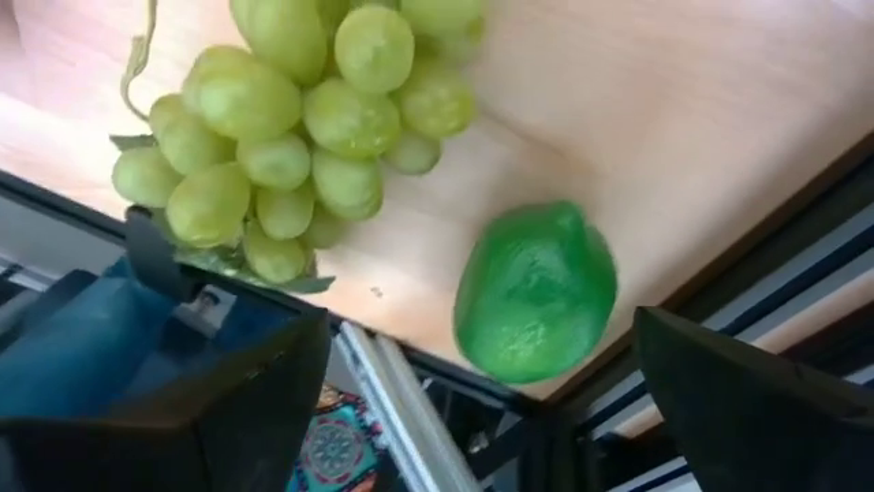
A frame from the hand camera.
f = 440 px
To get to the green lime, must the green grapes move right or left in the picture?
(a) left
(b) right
(b)

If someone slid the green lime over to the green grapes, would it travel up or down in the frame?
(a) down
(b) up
(b)

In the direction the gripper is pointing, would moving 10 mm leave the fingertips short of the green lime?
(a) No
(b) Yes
(b)

